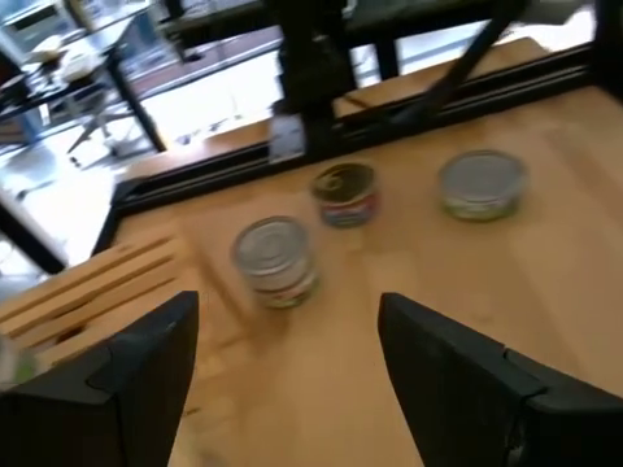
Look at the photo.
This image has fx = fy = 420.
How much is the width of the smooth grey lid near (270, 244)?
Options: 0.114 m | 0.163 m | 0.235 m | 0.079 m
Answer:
0.079 m
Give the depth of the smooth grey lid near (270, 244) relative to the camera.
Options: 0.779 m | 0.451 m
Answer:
0.451 m
